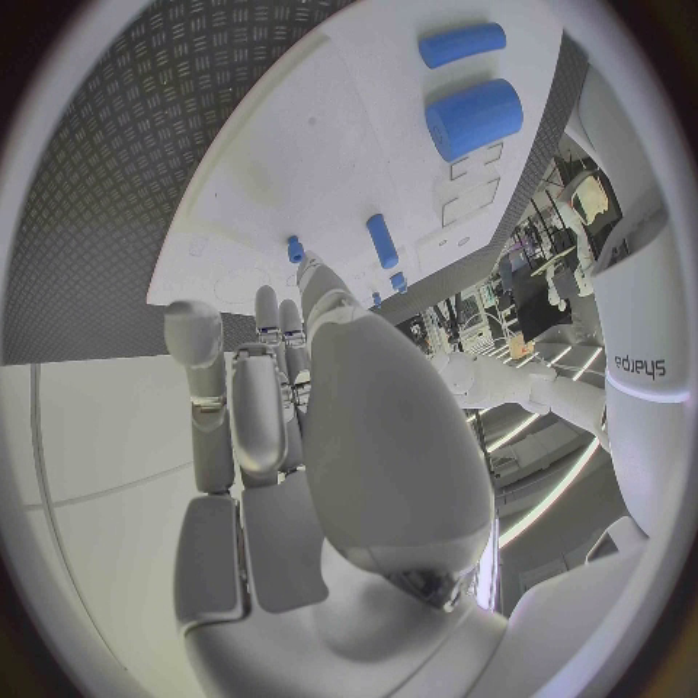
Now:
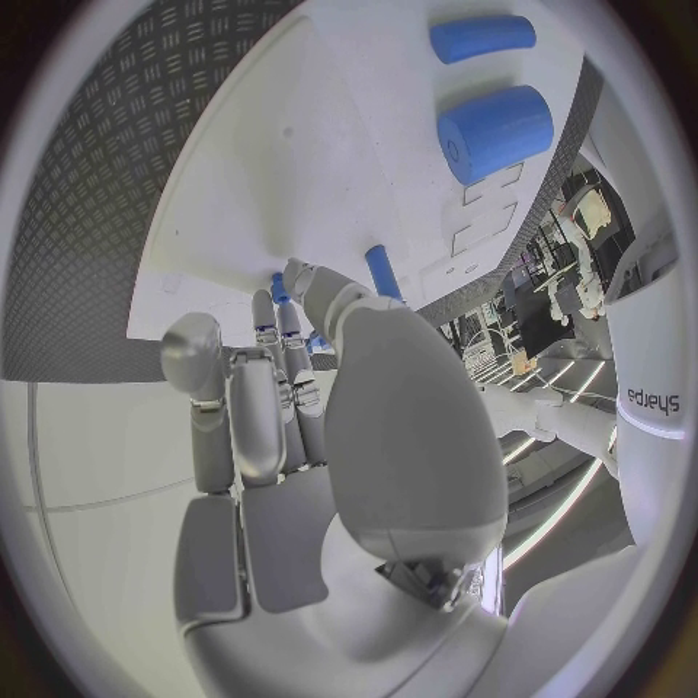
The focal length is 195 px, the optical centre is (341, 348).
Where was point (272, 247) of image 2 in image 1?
[291, 214]
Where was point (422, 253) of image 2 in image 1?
[416, 224]
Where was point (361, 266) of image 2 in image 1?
[363, 233]
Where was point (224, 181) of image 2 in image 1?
[260, 155]
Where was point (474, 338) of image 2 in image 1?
[471, 319]
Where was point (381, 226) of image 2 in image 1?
[381, 197]
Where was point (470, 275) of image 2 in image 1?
[463, 249]
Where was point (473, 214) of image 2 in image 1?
[460, 188]
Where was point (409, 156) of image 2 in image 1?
[403, 140]
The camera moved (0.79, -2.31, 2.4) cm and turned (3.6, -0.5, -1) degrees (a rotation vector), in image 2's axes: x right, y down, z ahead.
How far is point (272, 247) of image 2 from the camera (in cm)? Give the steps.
Same point in image 1: (291, 214)
Lens distortion: too large to triangulate
Depth by eye ≈ 11.1 cm
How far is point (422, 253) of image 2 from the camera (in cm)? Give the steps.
Same point in image 1: (416, 224)
Lens distortion: too large to triangulate
Depth by eye ≈ 18.4 cm
